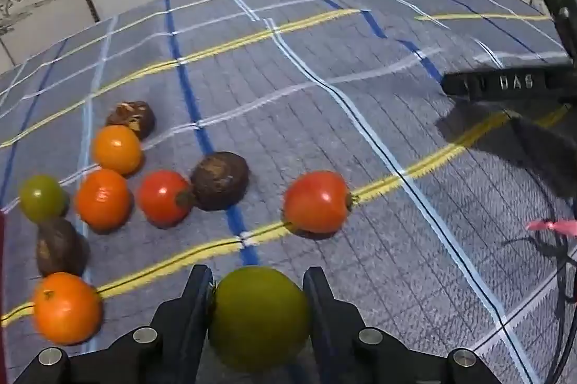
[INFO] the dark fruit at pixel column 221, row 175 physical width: 3.2 centimetres.
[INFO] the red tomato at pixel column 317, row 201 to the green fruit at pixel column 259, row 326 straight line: 7.5 centimetres.
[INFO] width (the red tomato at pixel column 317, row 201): 3.4 centimetres.
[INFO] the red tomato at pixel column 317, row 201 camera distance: 15.4 centimetres.
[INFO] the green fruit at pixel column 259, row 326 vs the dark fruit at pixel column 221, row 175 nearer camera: The green fruit.
